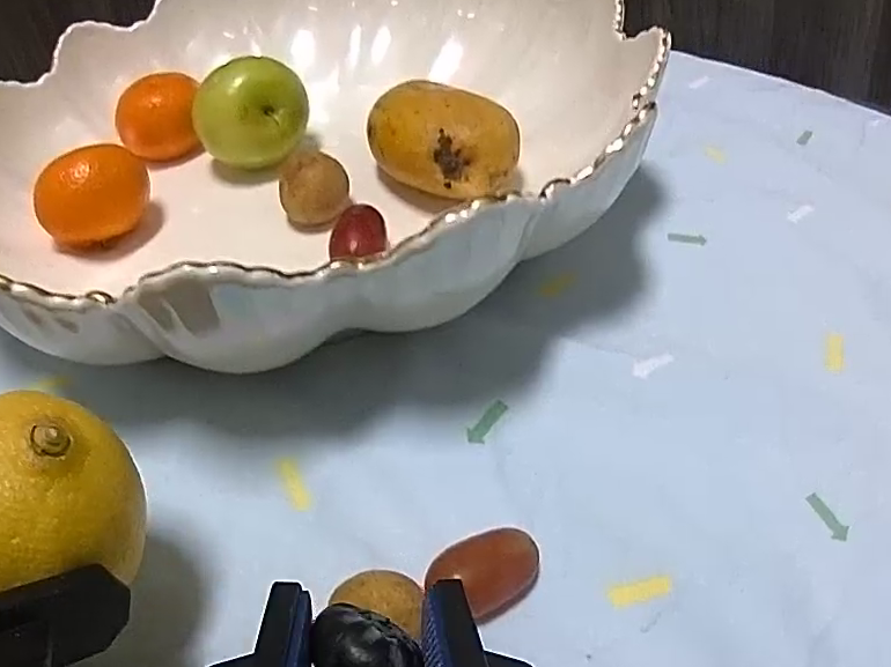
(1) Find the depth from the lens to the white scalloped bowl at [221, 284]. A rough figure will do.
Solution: Approximately 145 mm.
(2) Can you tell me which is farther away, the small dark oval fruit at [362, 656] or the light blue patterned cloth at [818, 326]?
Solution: The light blue patterned cloth.
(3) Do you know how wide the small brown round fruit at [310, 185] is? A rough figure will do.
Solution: Approximately 25 mm.
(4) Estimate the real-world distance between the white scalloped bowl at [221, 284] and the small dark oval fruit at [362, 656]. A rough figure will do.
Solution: Approximately 80 mm.
